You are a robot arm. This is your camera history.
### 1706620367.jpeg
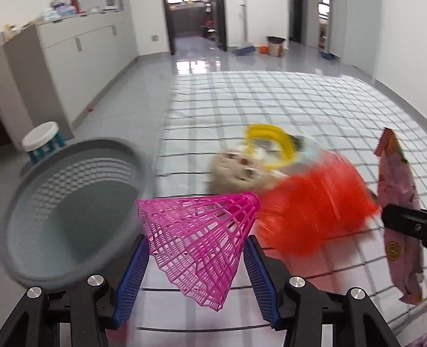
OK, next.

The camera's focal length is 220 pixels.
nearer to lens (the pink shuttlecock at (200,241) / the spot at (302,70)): pink shuttlecock at (200,241)
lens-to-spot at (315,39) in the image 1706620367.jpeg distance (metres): 3.59
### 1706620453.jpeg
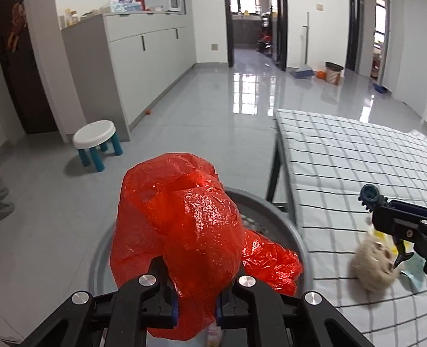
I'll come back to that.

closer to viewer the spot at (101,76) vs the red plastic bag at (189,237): red plastic bag at (189,237)
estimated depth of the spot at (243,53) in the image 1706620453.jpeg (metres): 3.82
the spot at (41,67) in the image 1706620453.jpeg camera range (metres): 0.99
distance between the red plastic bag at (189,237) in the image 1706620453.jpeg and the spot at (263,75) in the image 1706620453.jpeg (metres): 2.84
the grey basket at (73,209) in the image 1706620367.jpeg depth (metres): 0.36
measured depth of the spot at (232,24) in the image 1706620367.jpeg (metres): 2.48
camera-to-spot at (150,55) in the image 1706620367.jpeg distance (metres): 2.73
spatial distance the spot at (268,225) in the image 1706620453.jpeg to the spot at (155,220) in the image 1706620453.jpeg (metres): 0.23
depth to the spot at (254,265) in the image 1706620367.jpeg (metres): 0.10
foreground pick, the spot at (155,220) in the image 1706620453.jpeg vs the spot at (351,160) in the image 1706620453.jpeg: spot at (155,220) in the image 1706620453.jpeg
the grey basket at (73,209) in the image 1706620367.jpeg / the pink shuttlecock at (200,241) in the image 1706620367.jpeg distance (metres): 0.39
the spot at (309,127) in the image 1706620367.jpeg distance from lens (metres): 0.37
